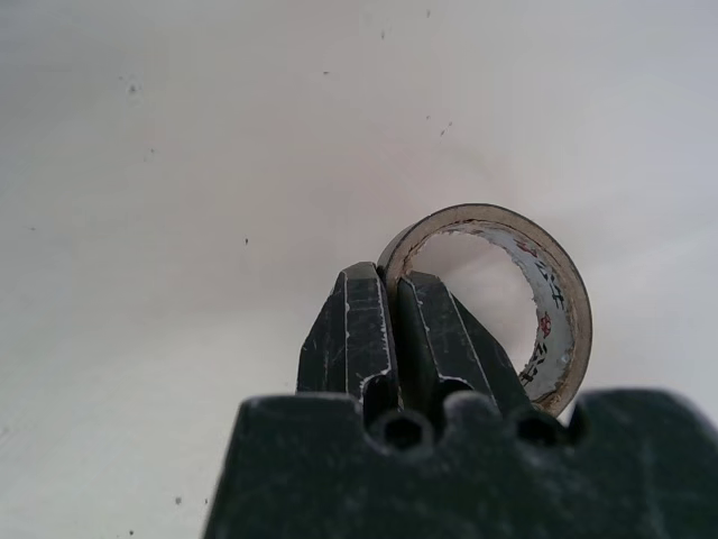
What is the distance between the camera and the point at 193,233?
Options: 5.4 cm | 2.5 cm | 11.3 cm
11.3 cm
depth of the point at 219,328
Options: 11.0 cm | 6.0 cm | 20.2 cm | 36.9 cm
11.0 cm
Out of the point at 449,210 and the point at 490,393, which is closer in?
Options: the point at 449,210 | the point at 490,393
the point at 490,393
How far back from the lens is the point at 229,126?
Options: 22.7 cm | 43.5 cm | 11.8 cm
11.8 cm
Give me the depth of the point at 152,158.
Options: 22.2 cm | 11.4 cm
11.4 cm
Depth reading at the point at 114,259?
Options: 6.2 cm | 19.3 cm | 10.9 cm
10.9 cm
